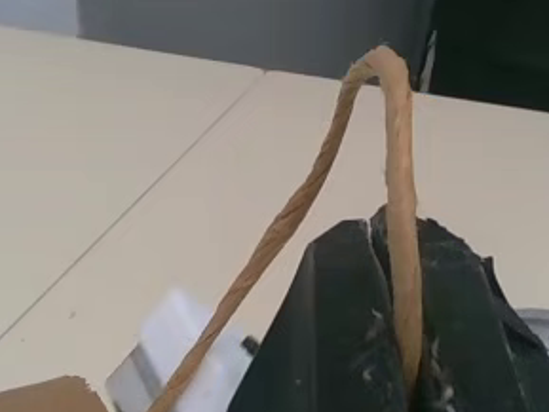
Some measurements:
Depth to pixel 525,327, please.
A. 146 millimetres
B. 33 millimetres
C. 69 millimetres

C. 69 millimetres

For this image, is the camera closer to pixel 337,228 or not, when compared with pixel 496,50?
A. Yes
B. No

A. Yes

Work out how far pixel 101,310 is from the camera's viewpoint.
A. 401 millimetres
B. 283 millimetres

A. 401 millimetres

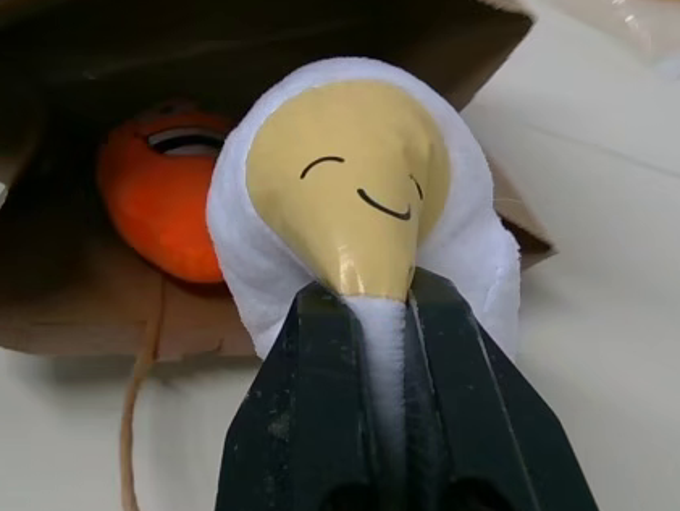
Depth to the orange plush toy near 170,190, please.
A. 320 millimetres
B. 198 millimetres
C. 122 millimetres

B. 198 millimetres

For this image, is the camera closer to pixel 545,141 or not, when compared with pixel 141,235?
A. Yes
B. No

B. No

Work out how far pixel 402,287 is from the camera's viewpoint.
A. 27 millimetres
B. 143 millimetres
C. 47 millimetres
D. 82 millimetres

D. 82 millimetres

